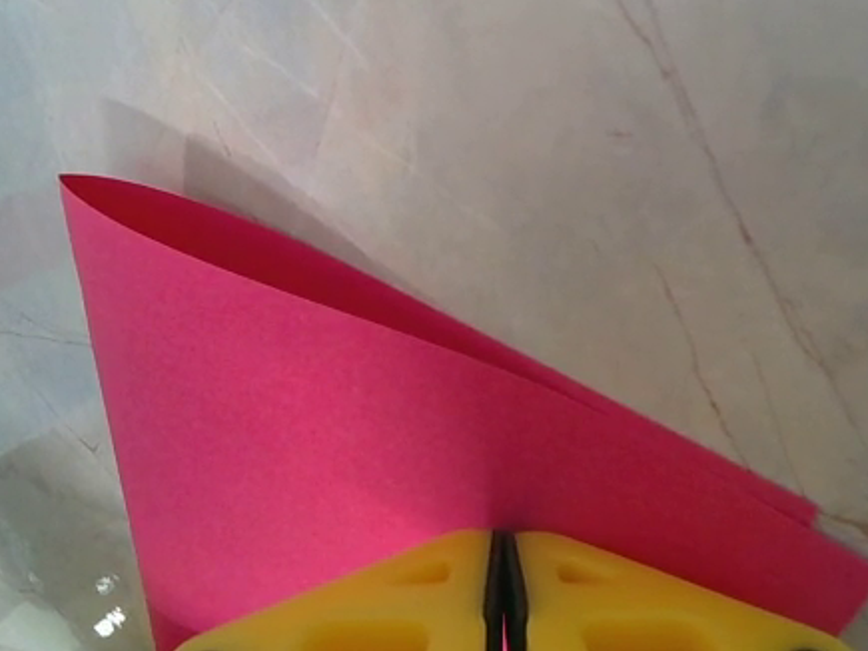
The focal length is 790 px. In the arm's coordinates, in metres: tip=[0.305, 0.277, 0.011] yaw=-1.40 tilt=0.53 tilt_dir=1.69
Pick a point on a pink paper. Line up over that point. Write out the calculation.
Pink paper: at (310, 422)
Going straight down, the gripper lands at: (511, 563)
Gap right in the picture ≈ -0.026 m
Gap up in the picture ≈ 0.013 m
Picture right, in the arm's axes = (cos(yaw), sin(yaw)) = (cos(-1.40), sin(-1.40)) = (0.170, -0.985)
Picture up, in the arm's axes = (-sin(yaw), cos(yaw)) = (0.985, 0.170)
Move = gap right × picture right + gap up × picture up = -0.026 × (0.170, -0.985) + 0.013 × (0.985, 0.170) = (0.008, 0.028) m
Goal = tip + move = (0.305, 0.277) + (0.008, 0.028) = (0.313, 0.305) m
Distance to move = √(0.008² + 0.028²) = 0.029 m
Lined up before the move (within 0.02 m)? 0.029 ≥ 0.02, so no
